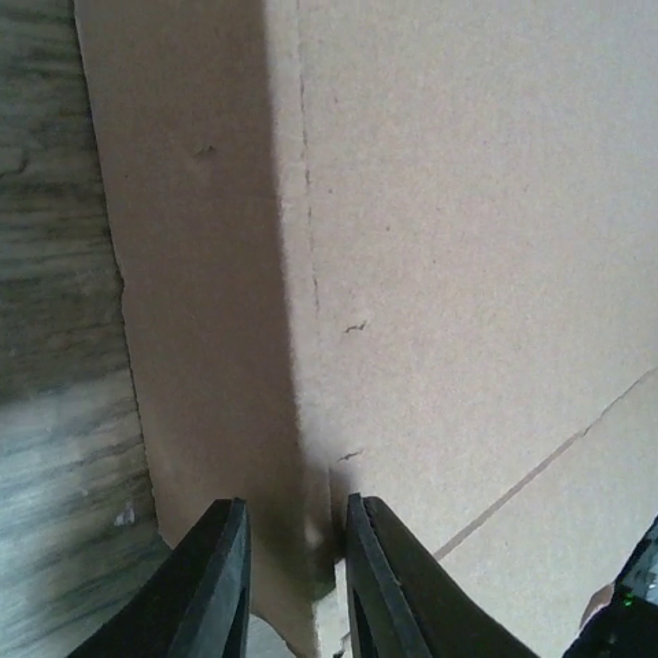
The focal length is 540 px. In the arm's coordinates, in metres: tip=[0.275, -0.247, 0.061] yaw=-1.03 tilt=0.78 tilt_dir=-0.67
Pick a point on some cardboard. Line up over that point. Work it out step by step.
Cardboard: at (409, 226)
Going straight down, the gripper lands at: (298, 529)
Offset right in the image ≈ 0.033 m
Offset up in the image ≈ 0.053 m
Image right, in the arm's axes = (cos(yaw), sin(yaw)) = (cos(-1.03), sin(-1.03)) = (0.515, -0.857)
Image up, in the arm's axes = (-sin(yaw), cos(yaw)) = (0.857, 0.515)
Move = offset right × image right + offset up × image up = 0.033 × (0.515, -0.857) + 0.053 × (0.857, 0.515) = (0.062, -0.001) m
Target = tip + move = (0.275, -0.247) + (0.062, -0.001) = (0.337, -0.248) m
Distance to move = √(0.062² + (-0.001)²) = 0.062 m
Lined up before the move (within 0.02 m)? 0.062 ≥ 0.02, so no
